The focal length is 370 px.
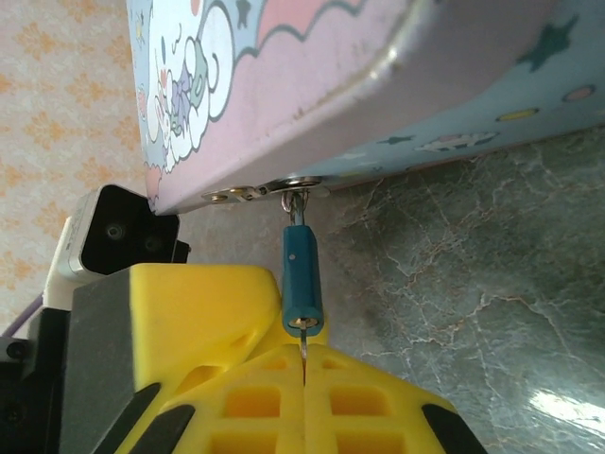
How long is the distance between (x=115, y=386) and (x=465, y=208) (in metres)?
0.106

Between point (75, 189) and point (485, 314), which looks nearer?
point (485, 314)

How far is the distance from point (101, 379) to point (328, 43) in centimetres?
9.2

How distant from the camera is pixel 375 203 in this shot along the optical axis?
14.8 centimetres

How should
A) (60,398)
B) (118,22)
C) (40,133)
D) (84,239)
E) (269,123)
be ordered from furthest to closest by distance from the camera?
(118,22) → (40,133) → (84,239) → (60,398) → (269,123)

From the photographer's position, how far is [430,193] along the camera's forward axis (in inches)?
4.85

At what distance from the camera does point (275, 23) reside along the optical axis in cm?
5.5

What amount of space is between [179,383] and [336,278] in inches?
4.00

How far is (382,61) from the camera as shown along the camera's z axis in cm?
3.9

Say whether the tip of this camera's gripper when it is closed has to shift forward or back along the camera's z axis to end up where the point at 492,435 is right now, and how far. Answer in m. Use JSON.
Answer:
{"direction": "forward", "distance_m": 0.018}

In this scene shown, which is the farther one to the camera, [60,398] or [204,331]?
[60,398]

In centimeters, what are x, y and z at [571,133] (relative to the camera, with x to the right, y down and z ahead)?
(6.2, -2.1, 8.5)

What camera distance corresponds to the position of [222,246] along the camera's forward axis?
1.087 ft

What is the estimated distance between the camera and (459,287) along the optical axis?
4.59 inches

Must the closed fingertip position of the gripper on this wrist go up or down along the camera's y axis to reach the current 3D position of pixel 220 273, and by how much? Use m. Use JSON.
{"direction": "up", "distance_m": 0.022}

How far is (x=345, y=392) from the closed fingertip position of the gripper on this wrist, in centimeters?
2.3

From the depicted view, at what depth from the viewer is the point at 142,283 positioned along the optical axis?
0.096 m

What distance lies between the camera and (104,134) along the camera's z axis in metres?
0.628

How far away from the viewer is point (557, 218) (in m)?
0.090

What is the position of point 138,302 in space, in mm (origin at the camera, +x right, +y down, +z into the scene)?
(-43, 20, 93)

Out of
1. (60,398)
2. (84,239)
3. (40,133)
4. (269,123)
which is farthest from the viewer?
(40,133)

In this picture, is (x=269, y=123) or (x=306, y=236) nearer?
(x=269, y=123)

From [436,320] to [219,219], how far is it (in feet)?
0.797

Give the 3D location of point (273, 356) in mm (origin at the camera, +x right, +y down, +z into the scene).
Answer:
(-7, 30, 83)

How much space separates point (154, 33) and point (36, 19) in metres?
0.659

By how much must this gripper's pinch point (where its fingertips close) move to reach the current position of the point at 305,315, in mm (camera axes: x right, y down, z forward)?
(-1, -12, 1)

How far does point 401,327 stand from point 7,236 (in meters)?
0.646
